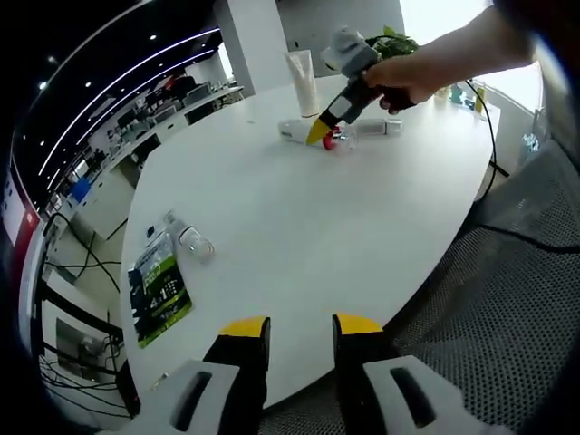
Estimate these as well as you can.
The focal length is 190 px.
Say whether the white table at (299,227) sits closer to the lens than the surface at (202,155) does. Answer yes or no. Yes.
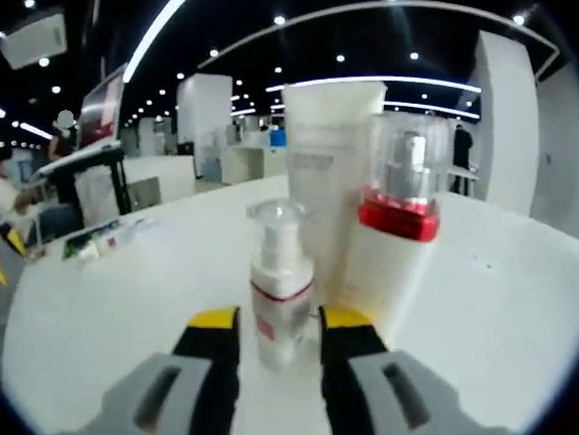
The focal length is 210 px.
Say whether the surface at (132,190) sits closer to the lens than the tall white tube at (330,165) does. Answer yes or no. No.
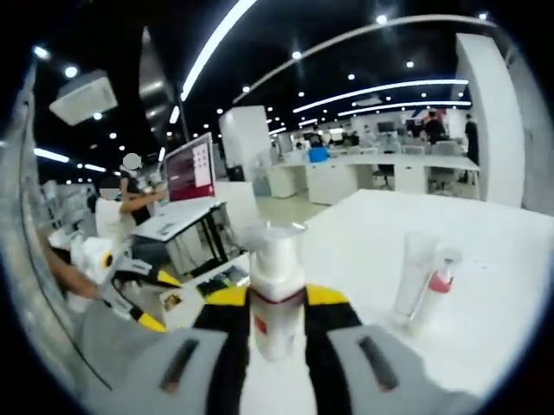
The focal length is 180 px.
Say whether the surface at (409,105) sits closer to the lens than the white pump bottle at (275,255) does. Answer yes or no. No.
